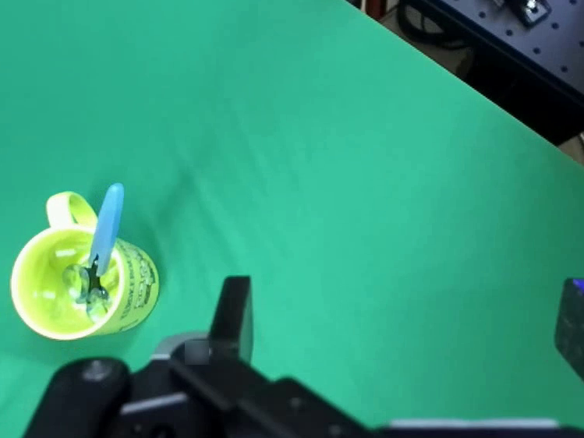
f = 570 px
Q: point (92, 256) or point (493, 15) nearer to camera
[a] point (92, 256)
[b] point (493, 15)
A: [a]
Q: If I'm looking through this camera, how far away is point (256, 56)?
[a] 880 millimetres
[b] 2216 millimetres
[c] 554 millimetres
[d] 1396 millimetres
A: [c]
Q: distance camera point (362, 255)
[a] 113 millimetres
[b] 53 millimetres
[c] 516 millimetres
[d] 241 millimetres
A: [c]
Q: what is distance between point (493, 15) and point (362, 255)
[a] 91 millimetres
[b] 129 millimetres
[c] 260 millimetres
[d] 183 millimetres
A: [c]
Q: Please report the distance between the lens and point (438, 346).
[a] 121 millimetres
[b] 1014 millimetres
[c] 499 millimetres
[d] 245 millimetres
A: [c]
